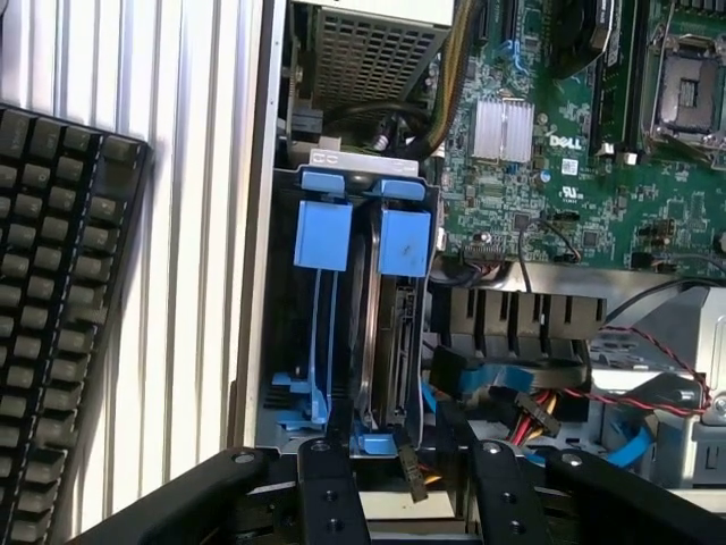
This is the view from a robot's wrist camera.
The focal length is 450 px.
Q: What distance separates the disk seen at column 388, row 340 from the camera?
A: 19.3 cm
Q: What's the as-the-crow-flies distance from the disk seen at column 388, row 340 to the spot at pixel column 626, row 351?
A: 22.9 cm
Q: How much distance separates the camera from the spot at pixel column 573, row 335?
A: 26.6 cm
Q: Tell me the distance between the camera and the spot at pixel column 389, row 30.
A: 17.8 cm
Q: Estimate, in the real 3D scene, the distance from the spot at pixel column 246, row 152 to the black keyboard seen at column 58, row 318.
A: 16.8 cm
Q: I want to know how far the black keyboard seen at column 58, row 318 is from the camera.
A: 28.3 cm
